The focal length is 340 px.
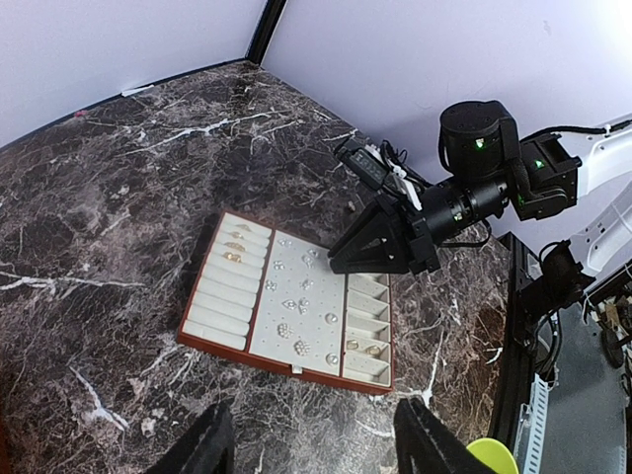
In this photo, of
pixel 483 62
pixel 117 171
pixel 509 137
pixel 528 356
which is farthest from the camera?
pixel 483 62

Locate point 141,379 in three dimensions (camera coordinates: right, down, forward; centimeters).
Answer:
(-14.0, 11.9, 24.6)

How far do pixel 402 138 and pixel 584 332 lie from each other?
0.62 metres

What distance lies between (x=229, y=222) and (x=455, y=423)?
0.35m

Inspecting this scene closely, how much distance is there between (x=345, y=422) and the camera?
29.2 cm

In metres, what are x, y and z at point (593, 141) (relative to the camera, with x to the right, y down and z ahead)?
(0.307, -0.104, 0.262)

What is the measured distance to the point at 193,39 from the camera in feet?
1.76

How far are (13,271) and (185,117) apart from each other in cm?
33.3

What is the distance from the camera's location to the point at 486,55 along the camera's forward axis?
51.4 cm

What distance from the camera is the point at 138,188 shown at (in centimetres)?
36.2

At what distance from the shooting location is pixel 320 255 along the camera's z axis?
14.93 inches

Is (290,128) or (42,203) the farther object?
(290,128)

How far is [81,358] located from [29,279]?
0.317 feet

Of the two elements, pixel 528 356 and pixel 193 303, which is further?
pixel 528 356

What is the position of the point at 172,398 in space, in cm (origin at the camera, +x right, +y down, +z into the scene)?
(-11.3, 13.4, 24.8)

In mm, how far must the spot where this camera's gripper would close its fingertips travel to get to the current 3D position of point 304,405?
221

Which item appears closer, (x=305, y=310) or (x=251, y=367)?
(x=251, y=367)

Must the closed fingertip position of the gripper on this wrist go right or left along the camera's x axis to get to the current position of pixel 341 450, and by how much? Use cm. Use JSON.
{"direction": "right", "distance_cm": 2.9}

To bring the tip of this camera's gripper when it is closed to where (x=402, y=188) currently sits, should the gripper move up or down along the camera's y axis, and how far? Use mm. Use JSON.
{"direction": "up", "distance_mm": 102}

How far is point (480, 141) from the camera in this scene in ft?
0.86

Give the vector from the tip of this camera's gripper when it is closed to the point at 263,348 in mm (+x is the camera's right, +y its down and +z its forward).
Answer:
(-41, 42, 193)

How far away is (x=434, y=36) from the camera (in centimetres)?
54.3

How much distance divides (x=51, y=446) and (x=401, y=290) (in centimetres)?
42.0

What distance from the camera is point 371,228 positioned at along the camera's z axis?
32.8 cm

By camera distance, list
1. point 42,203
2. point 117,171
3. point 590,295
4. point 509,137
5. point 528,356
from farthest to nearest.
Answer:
point 590,295
point 528,356
point 117,171
point 42,203
point 509,137

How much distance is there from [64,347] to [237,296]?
168 mm

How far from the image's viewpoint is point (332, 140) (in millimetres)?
587
